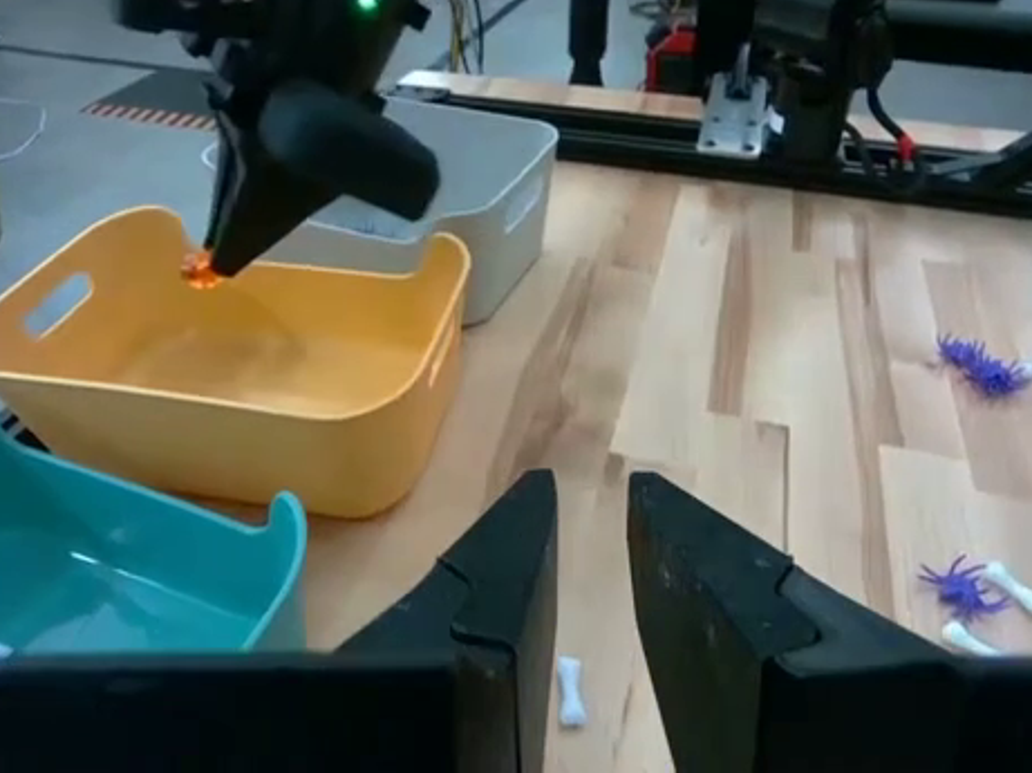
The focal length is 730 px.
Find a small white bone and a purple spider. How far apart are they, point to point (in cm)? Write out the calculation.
Small white bone: at (569, 664), depth ≈ 27.6 cm
Purple spider: at (997, 377), depth ≈ 40.0 cm
Offset in the image plane ≈ 26.8 cm
Depth offset = 40.0 - 27.6 = 12.4 cm
Total distance = √(offset in the image plane² + depth offset²) = √(26.8² + 12.4²) = 29.5 cm
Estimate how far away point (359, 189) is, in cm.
25.7
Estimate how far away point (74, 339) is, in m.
0.359
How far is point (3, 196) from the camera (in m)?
2.371
